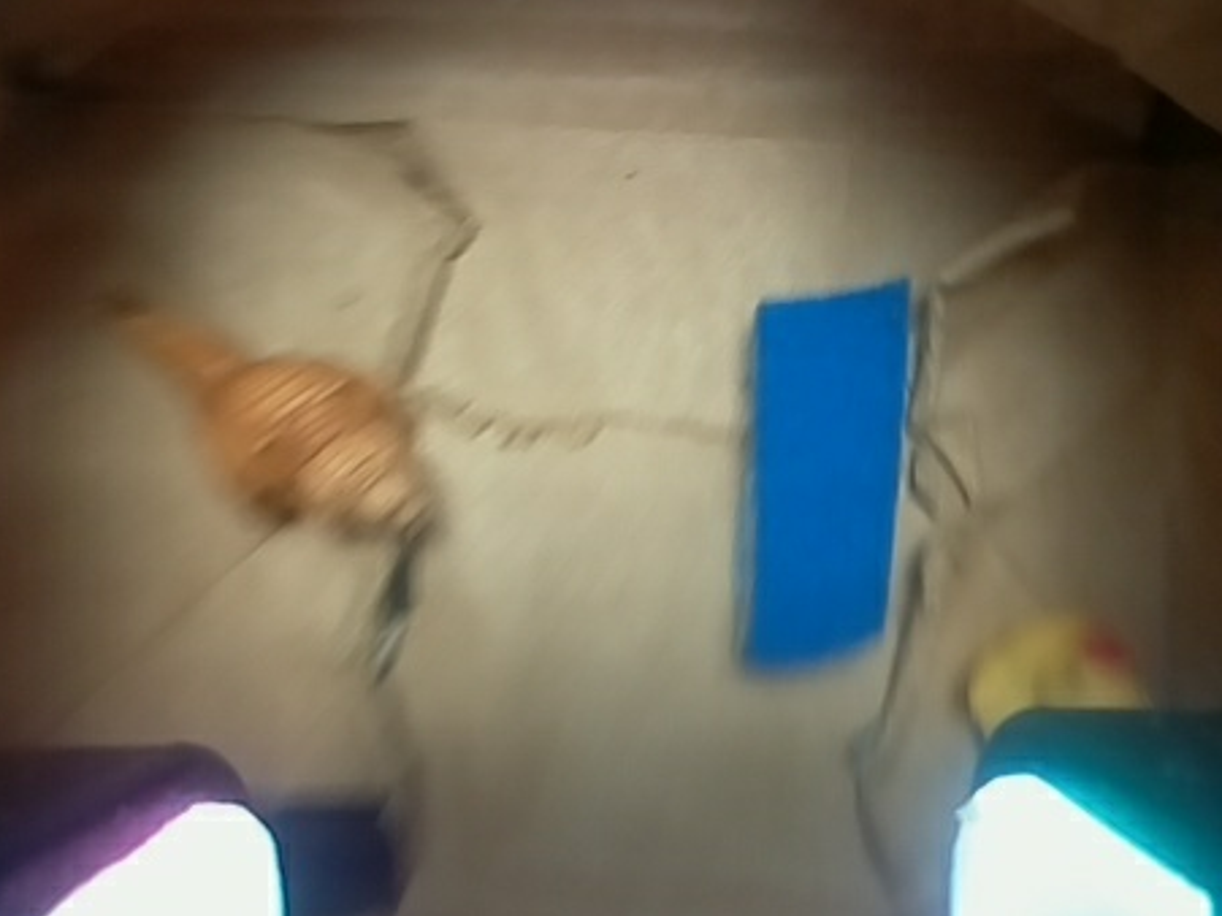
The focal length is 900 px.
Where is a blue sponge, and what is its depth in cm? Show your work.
Position in the image: (830, 478)
Endpoints: (817, 666), (837, 295)
Size in the image = sqrt((837 - 817)^2 + (666 - 295)^2) = 372 px
True size: about 7.1 cm
Depth = focal length * true size / size in the image = 900 * 7.1 / 372 = 17.2 cm
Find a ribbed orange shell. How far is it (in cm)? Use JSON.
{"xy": [312, 443], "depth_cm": 16.1}
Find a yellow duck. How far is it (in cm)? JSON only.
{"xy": [1055, 673], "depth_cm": 16.2}
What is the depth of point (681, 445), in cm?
17.9
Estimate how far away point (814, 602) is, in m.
0.170
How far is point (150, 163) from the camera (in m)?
0.184
